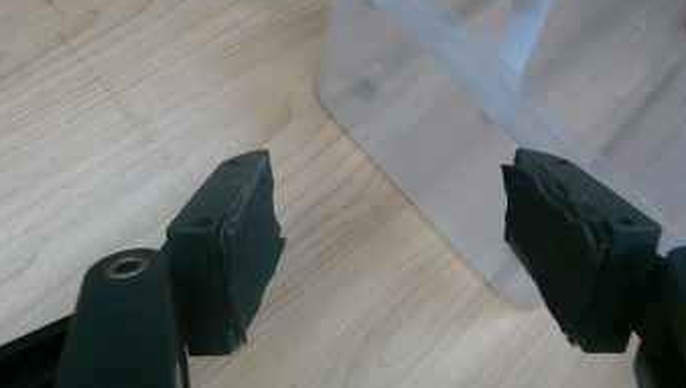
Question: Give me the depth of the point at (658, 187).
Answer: ~258 mm

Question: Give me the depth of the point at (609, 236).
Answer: ~72 mm

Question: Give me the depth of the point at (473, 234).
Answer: ~206 mm

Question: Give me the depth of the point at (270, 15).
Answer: ~247 mm

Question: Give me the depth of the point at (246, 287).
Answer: ~85 mm

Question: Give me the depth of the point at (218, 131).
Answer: ~216 mm

